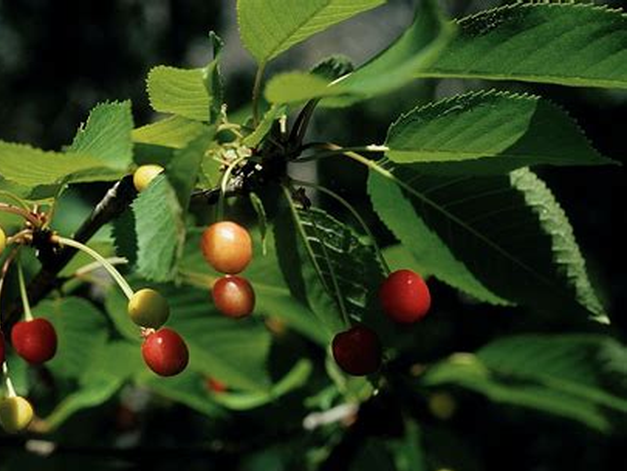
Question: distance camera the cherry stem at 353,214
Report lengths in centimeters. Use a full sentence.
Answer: The cherry stem at 353,214 lies at roughly 34.1cm from the camera.

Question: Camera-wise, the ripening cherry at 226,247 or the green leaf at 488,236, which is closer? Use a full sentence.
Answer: For the ripening cherry at 226,247 versus the green leaf at 488,236, closer to the camera is the ripening cherry.

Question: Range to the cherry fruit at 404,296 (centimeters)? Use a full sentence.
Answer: The camera sees the cherry fruit at 404,296 at a depth of 29.9cm.

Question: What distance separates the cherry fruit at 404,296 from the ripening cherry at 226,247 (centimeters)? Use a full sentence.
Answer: The estimated distance from the ripening cherry at 226,247 to the cherry fruit at 404,296 is 4.4cm.

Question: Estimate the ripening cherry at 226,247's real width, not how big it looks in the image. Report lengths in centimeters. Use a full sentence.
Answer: Width-wise, the ripening cherry at 226,247 comes in at 1.1cm.

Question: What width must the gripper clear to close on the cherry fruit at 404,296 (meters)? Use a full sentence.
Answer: The width across the cherry fruit at 404,296 works out to 0.010m.

